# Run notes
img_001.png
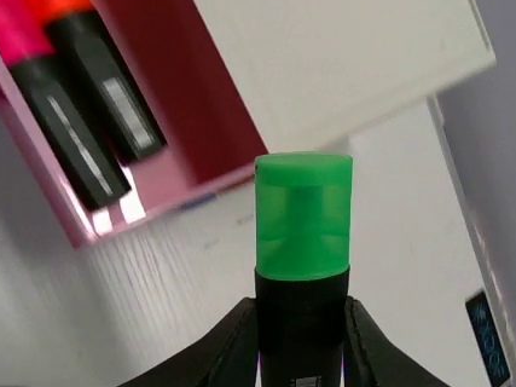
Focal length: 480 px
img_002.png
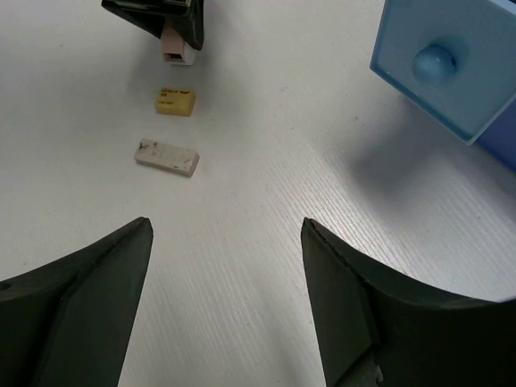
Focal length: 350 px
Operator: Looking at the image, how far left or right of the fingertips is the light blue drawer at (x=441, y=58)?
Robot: 0.099 meters right.
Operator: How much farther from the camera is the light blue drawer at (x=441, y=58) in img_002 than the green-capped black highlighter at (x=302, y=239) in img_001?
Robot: 0.037 meters.
